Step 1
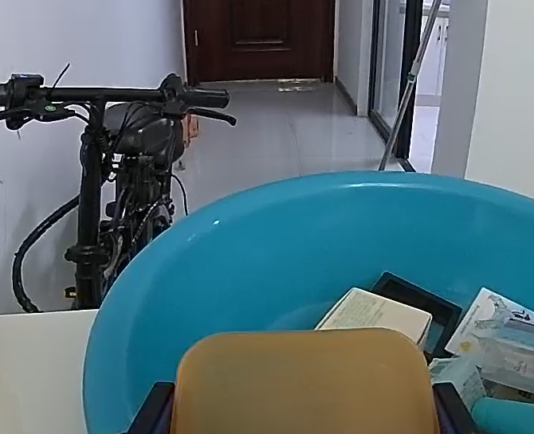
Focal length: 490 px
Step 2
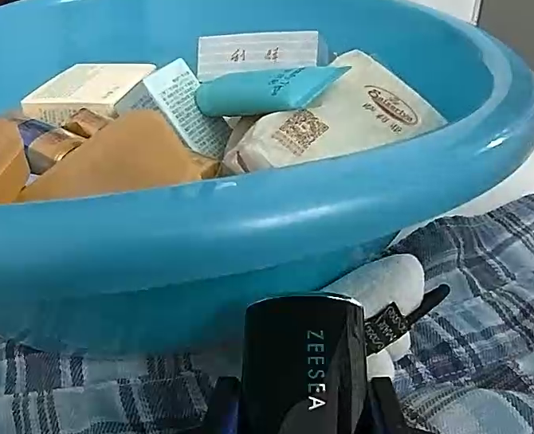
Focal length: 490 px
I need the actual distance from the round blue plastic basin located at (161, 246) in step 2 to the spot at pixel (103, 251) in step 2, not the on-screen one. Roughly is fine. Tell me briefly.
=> Somewhere around 0.01 m.
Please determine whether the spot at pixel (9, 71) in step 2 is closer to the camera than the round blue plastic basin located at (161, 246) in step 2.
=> no
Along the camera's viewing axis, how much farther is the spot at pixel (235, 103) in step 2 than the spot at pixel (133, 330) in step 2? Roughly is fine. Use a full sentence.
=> The spot at pixel (235, 103) in step 2 is farther by 0.05 m.
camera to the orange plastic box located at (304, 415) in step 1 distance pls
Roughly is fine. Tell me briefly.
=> 0.10 m.
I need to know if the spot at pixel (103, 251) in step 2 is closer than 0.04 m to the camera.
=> no
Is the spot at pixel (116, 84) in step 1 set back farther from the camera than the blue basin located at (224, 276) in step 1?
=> yes
